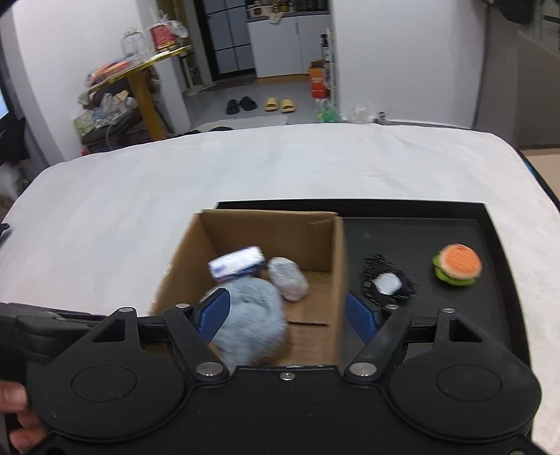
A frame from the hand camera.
If a pan meant to centre the tray seen at <490, 224> went the right way but far too far, which edge of the view would the tray seen at <490, 224> drift toward, right or left?
left
Suppose the burger toy seen at <457, 264> is dragged straight away from the blue fluffy toy seen at <250, 324>. Which way does it move in the camera's view, right or left?
right
Which object has less sideways clearance from the picture's left border, the tissue pack or the burger toy seen at <457, 264>?
the tissue pack
If you covered the half of the photo that does show the part of the tray seen at <490, 224>, which half would stay visible, right or left?
left
